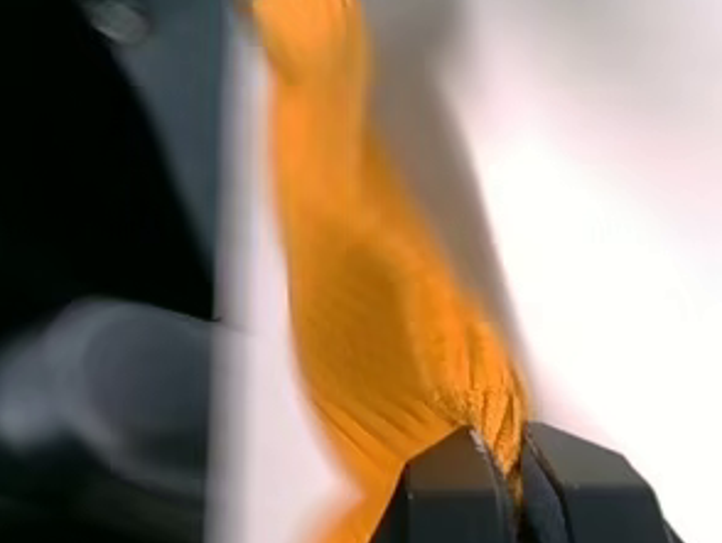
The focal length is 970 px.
1. Depth estimate for the spot at (369, 450), please. Answer in centimeters.
11.1
2. Guess how far the spot at (445, 509) is from the lens. Answer in centimeters.
7.1
3. Is the spot at (600, 529) nearer to the point the photo was taken from than the spot at (489, 25)?
Yep.
4. depth from camera for the spot at (620, 480)
Answer in centimeters.
7.3
5. I want to know how far the spot at (25, 463) is from the camera. Answer in centimeters.
39.8
